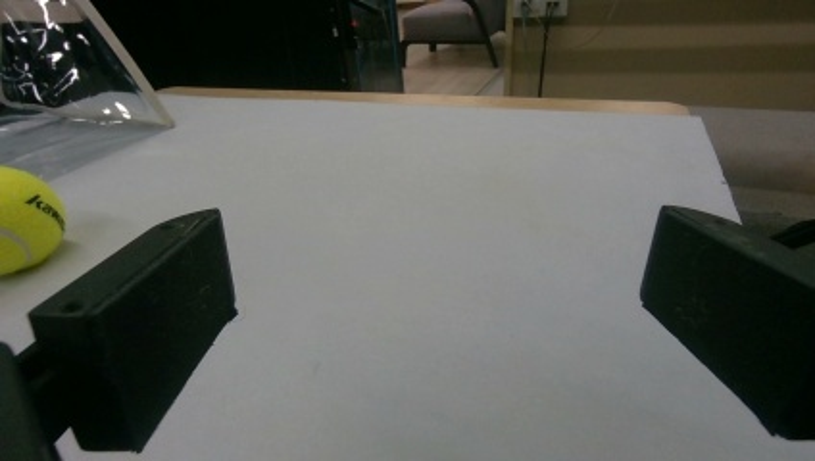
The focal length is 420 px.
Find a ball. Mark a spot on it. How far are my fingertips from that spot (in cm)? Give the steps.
Where the fingertips would meet: at (439, 254), depth: about 11.2 cm
Ball: at (29, 231), depth: about 24.2 cm
Forward = object depth - fingertip depth = 24.2 - 11.2 = 13.0 cm
Right of the fingertips: about -22.9 cm
Down from the fingertips: about -0.6 cm
Total distance = sqrt(forward^2 + right^2 + down^2) = sqrt(13.0^2 + (-22.9)^2 + (-0.6)^2) = 26.3 cm
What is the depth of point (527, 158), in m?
0.319
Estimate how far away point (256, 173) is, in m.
0.349
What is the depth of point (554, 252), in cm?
22.2
